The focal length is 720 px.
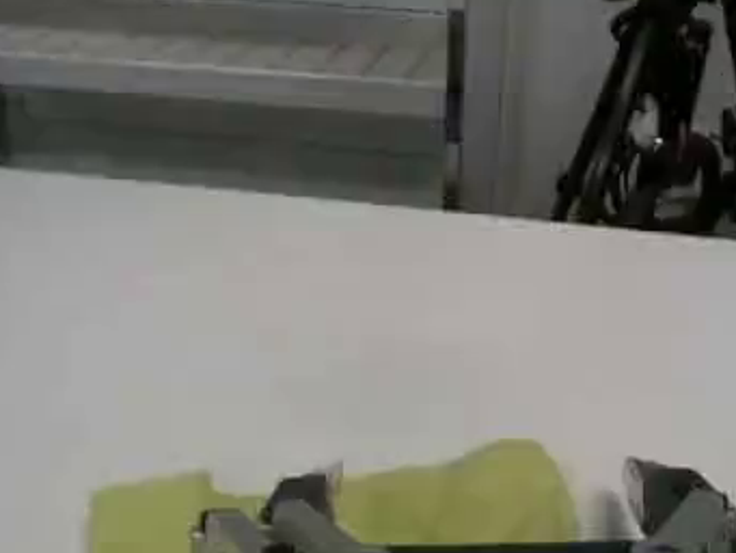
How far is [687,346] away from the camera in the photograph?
0.288m

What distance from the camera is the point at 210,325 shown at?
0.318m

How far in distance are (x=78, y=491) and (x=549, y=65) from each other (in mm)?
1182

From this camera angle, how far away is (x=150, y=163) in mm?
1380

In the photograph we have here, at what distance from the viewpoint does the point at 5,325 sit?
12.82 inches

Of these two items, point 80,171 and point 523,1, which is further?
point 80,171

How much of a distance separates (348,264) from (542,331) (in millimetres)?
106

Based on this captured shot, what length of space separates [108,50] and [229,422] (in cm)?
84.9

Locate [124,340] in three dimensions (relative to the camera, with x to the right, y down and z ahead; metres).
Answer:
(-0.099, 0.027, 0.312)

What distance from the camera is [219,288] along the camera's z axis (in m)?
0.345

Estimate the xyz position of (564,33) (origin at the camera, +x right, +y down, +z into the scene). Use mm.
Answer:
(341, -418, 1228)

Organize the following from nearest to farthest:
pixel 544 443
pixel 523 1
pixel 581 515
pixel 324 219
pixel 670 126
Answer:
1. pixel 581 515
2. pixel 544 443
3. pixel 324 219
4. pixel 670 126
5. pixel 523 1

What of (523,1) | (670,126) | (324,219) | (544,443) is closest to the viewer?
(544,443)

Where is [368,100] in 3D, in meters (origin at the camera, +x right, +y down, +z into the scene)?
(0.004, -0.204, 0.863)

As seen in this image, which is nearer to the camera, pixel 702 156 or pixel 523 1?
pixel 702 156

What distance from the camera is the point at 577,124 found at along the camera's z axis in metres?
1.283

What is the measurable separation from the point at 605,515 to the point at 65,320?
239 mm

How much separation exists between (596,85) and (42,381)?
1.162 m

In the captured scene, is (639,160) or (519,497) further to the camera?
(639,160)

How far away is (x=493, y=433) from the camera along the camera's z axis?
0.819 ft

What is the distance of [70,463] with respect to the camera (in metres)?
0.250

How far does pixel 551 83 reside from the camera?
1268mm

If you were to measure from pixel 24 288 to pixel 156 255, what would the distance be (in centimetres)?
5.9
